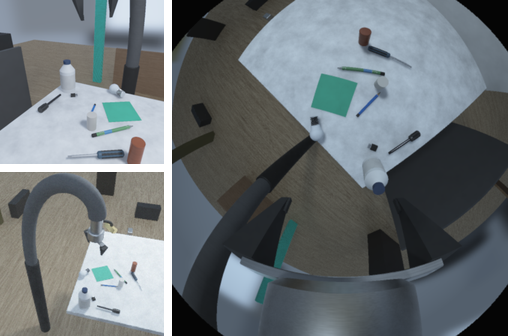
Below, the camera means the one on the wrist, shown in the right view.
Can you tell how far the bottle at (375, 175) is from the camera (metres)?
about 0.307 metres
Depth check: which is nearer the camera, the cylinder at (381, 82) or the bulb at (315, 129)?
the cylinder
How much deeper does the plug at (372, 147) sit in the image than the pencil at (368, 105) (metres)?
about 0.052 metres
For the screwdriver at (410, 138) and the pen at (362, 70), whose distance to the camera is larger?
the screwdriver
Roughly how far is the pencil at (368, 105) from the bottle at (375, 175) in the actual scene (metres)?
about 0.193 metres
I'd like to know the distance between the plug at (372, 147) and the cylinder at (381, 82). (Unit: metres)
about 0.188 metres
